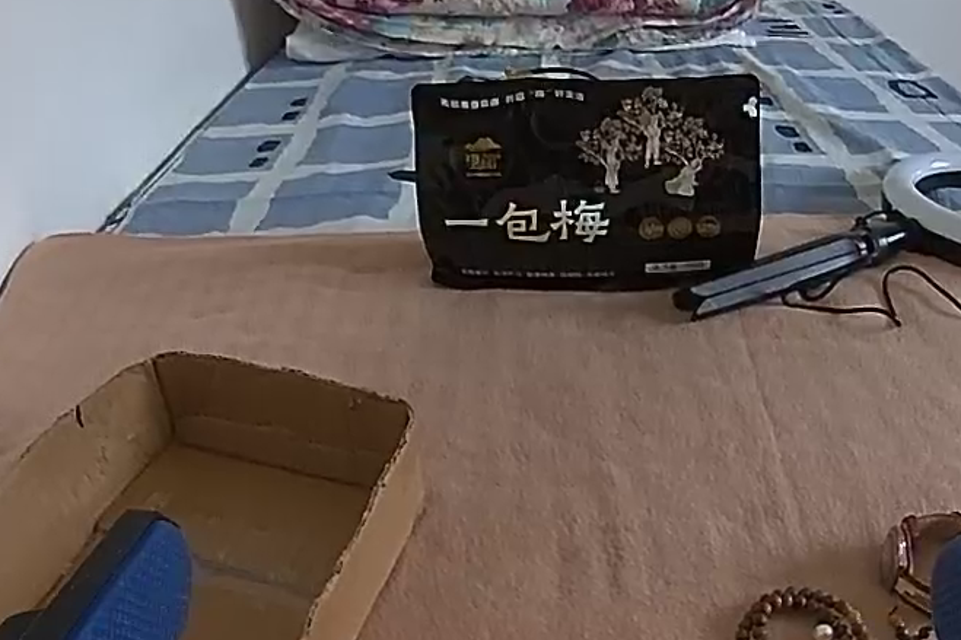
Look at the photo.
Input: Which thirds line would the cardboard box at pixel (285,477) have to cross the centre of the frame to reach: right or left?
Output: right
Input: If I flick the cardboard box at pixel (285,477) sideways toward whichever left-or-right border of the image is farthest, does it go right or left?
Output: right
